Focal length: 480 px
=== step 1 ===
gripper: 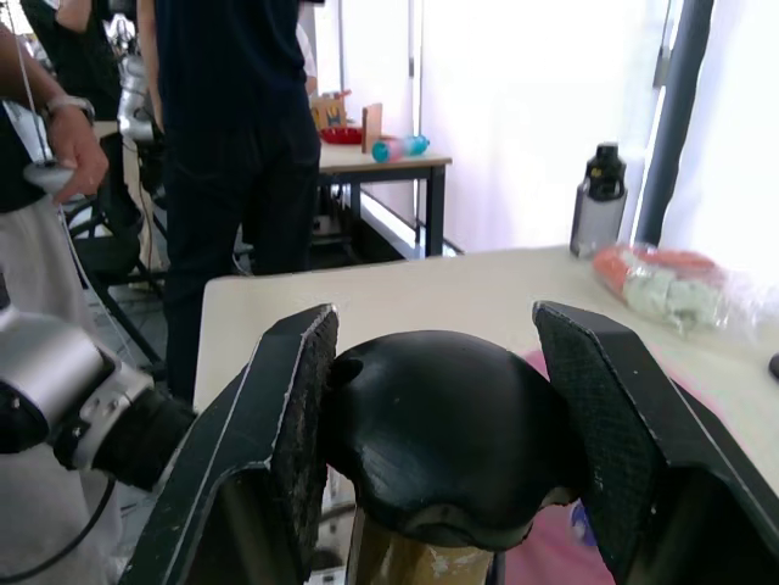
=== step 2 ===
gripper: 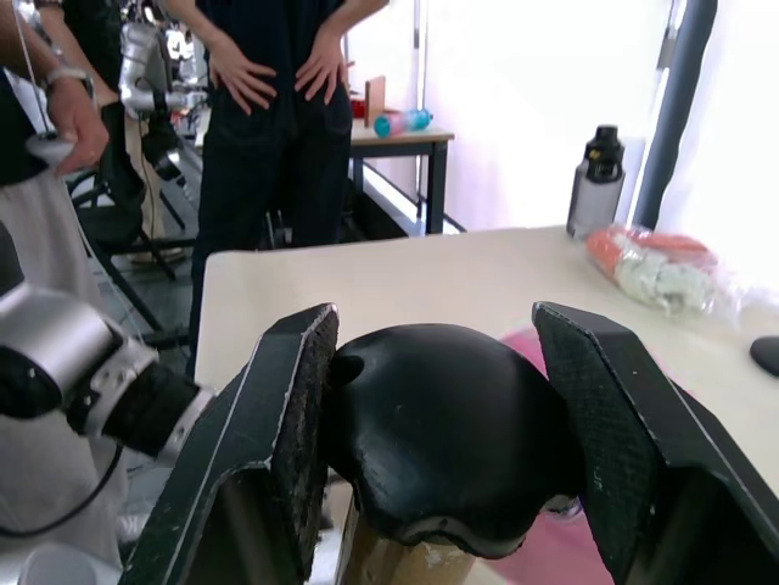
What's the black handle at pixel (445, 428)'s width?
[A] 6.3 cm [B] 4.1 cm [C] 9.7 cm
B

